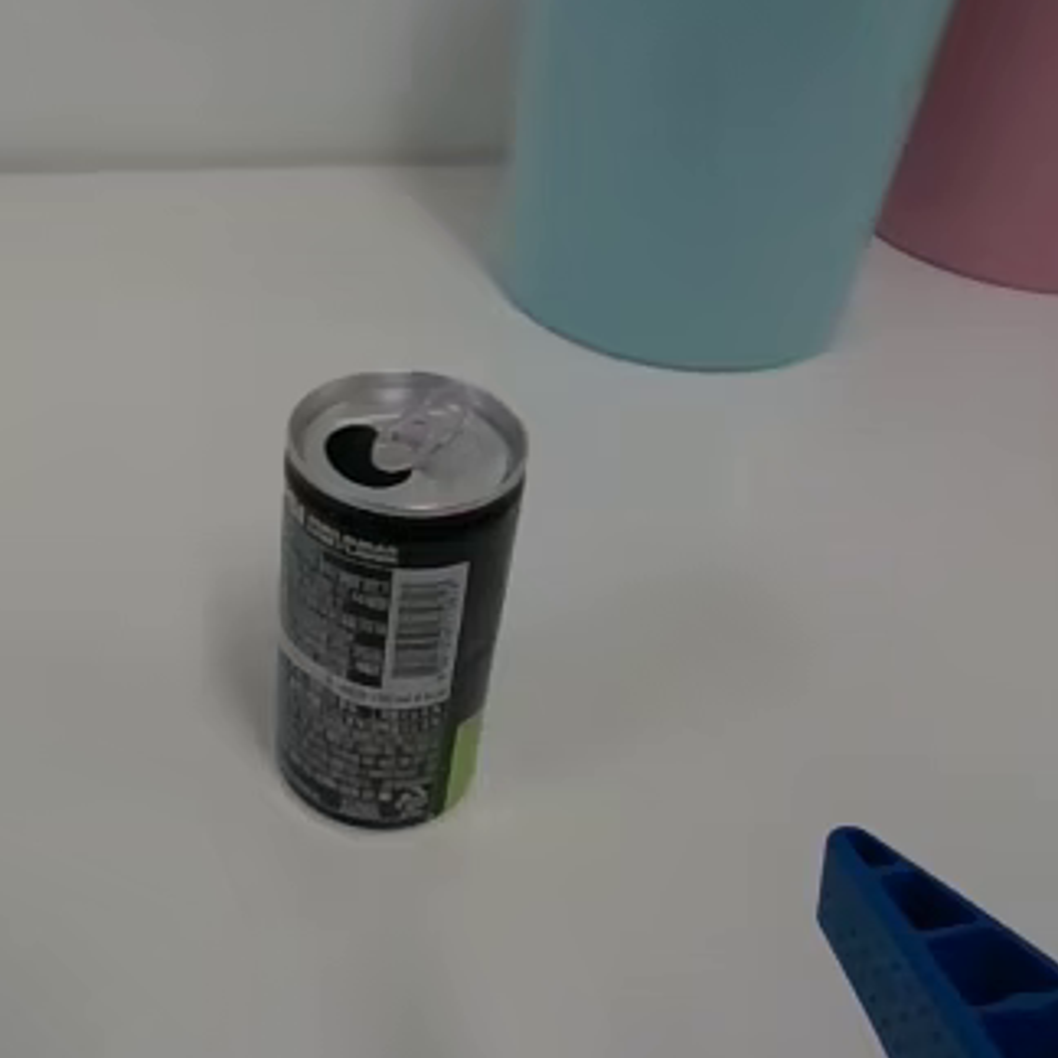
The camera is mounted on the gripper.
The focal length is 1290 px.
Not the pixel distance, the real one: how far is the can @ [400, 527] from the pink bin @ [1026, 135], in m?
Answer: It comes to 0.424 m.
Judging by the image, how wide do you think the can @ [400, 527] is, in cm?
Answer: I'd put it at 4.9 cm.
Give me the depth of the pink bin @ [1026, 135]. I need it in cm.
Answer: It's roughly 53.9 cm from the lens.
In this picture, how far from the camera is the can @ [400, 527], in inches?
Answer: I'd estimate 10.2 in.
